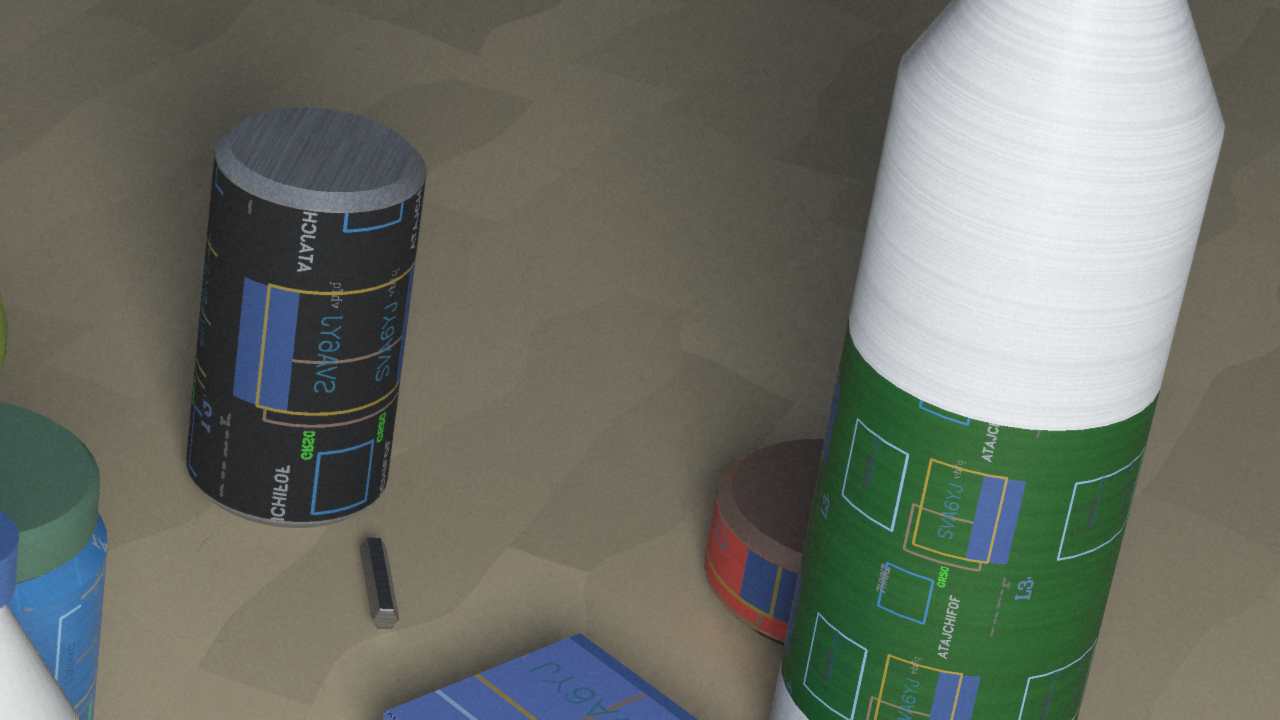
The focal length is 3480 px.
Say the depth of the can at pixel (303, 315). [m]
1.075
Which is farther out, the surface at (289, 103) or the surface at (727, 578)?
surface at (289, 103)
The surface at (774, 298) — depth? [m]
1.303
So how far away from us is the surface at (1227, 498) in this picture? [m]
1.222
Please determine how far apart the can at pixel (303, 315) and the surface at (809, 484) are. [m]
0.173
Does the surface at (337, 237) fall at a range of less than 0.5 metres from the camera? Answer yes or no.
no
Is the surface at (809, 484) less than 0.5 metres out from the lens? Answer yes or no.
no
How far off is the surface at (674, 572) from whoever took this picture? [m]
1.129
